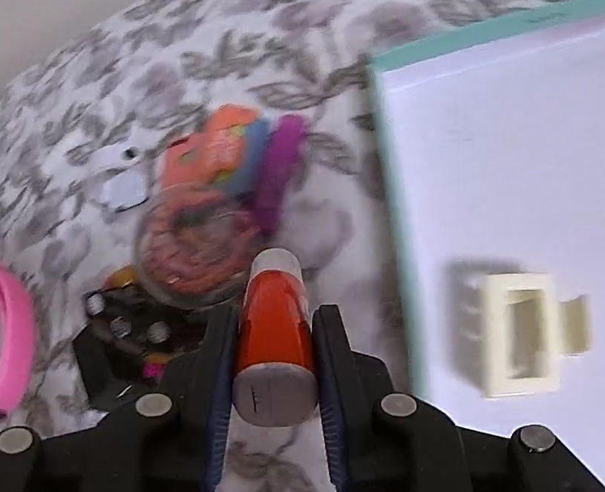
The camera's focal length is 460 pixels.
Q1. Estimate the depth separation of pixel 54,42 relative to pixel 430,235.
(A) 0.308 m
(B) 0.149 m
A1. A

Q2. Estimate the depth separation of pixel 198,117 relative to pixel 410,195.
(A) 0.047 m
(B) 0.098 m
A2. B

Q3. Estimate the depth separation of pixel 371,218 relative to pixel 467,368.
(A) 0.029 m
(B) 0.051 m
(C) 0.091 m
(D) 0.016 m
A3. B

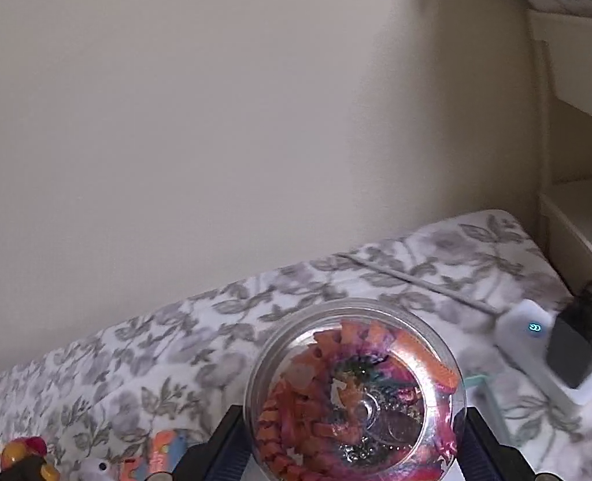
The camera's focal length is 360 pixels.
Q4. Estimate the depth separation of pixel 545,271 relative to pixel 573,436.
(A) 0.145 m
(B) 0.037 m
(C) 0.073 m
A4. A

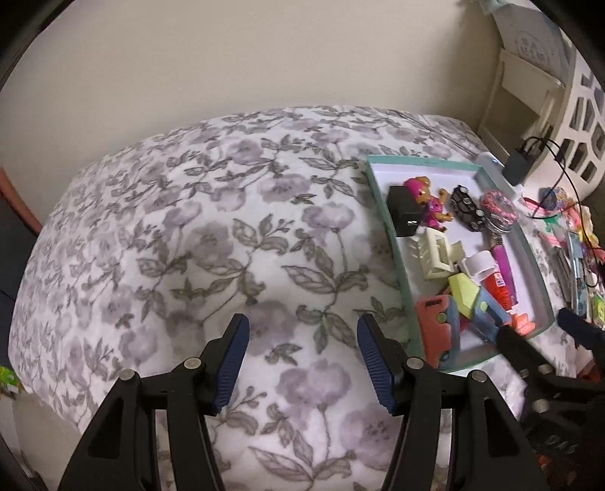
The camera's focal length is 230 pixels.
Q5. Estimate the depth separation of pixel 298,160 relative to pixel 352,315.
(A) 0.269 m
(B) 0.125 m
(C) 0.058 m
A5. B

